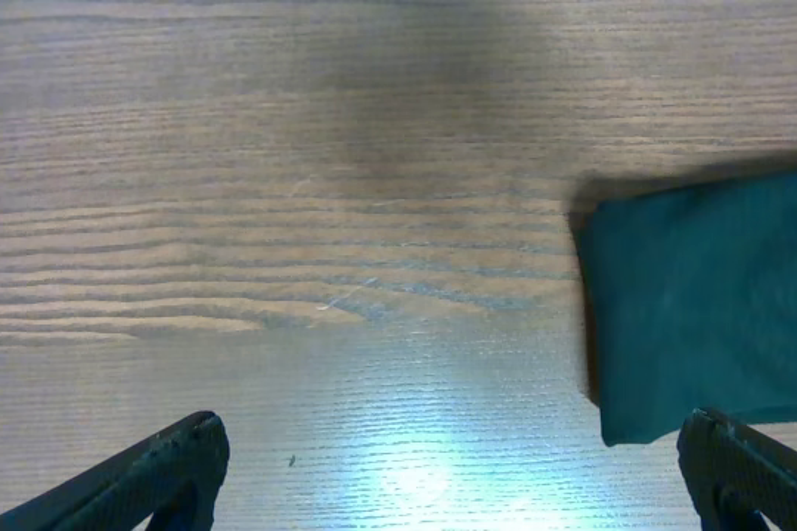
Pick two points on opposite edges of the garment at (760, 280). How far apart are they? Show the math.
Real size ≈ 14.3 cm
Opposite edges: (748, 180), (778, 419)
Apparent size = √((778 − 748)² + (419 − 180)²) = 241 px
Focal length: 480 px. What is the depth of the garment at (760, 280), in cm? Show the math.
Distance = focal length × real size / apparent size = 480 × 14.3 / 241 = 28.5 cm
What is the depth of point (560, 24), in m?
0.299
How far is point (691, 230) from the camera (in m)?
0.274
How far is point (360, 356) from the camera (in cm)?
28.5
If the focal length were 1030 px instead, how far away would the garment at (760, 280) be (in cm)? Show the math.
Distance = focal length × real size / apparent size = 1030 × 14.3 / 241 = 61.1 cm
